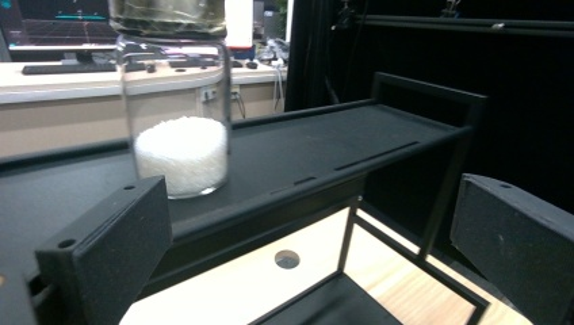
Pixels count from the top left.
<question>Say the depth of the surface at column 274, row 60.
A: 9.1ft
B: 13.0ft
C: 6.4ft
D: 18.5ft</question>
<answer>C</answer>
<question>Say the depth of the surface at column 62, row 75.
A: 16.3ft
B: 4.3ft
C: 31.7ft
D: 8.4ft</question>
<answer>B</answer>
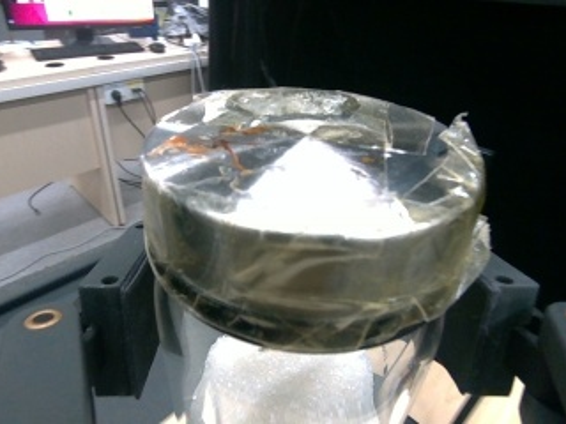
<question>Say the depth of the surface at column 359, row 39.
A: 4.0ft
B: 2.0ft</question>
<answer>A</answer>
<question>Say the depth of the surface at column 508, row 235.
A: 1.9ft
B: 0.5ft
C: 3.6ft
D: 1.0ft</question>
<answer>C</answer>
